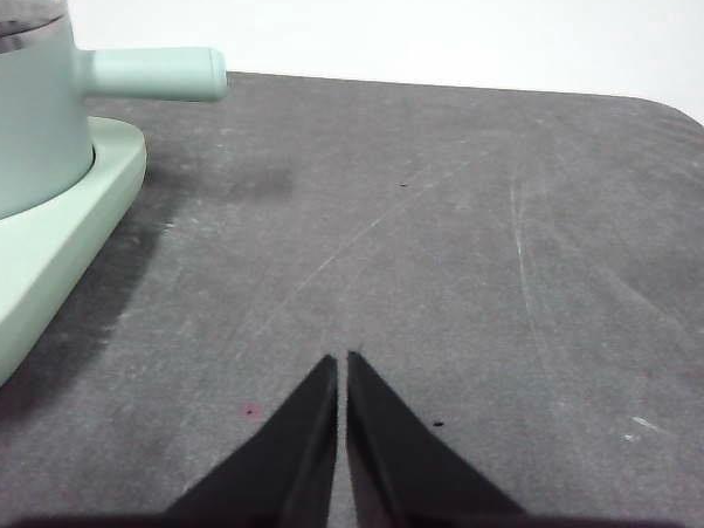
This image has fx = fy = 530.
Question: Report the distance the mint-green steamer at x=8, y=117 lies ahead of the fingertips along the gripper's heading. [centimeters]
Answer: 15.5

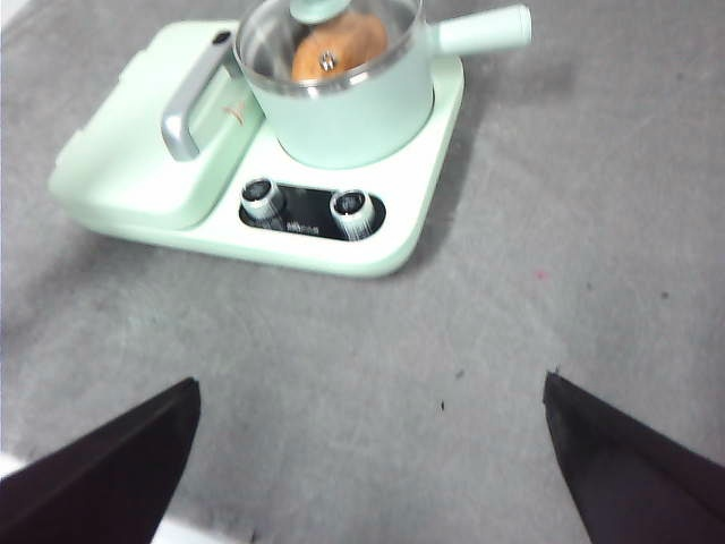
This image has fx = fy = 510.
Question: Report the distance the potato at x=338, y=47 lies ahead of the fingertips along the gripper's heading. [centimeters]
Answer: 33.3

